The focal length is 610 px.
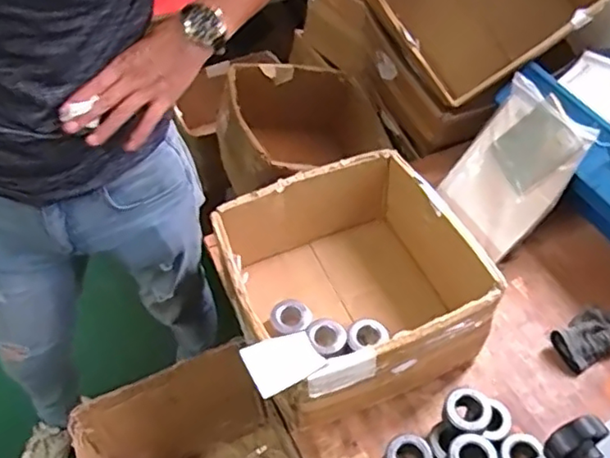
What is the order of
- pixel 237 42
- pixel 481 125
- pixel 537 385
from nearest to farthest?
pixel 537 385
pixel 481 125
pixel 237 42

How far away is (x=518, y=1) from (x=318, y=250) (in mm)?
583

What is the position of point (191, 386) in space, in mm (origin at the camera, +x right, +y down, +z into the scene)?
(-182, 252, 977)

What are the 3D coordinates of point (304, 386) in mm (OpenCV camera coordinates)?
(-1, 195, 756)

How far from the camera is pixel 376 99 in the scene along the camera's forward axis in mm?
1350

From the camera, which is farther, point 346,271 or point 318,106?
point 318,106

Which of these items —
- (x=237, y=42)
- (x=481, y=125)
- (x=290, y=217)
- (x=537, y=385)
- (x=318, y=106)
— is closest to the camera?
(x=537, y=385)

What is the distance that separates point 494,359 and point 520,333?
58mm

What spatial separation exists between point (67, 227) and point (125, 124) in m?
0.200

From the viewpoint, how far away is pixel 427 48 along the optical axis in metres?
1.227

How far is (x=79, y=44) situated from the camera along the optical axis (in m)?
0.716

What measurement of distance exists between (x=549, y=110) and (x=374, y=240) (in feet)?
1.138

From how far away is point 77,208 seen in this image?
843 millimetres

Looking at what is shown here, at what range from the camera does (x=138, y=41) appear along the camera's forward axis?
2.535 feet

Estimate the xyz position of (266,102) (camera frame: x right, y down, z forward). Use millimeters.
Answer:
(-90, -300, 1443)

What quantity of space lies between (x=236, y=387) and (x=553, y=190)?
612mm

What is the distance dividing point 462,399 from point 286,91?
0.860 meters

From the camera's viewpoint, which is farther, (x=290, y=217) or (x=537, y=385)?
(x=290, y=217)

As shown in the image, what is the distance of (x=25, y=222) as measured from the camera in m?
0.924

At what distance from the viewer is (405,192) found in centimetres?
98.3

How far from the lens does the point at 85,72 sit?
743 millimetres

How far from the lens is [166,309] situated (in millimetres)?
1201

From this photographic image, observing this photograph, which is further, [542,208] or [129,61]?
[542,208]
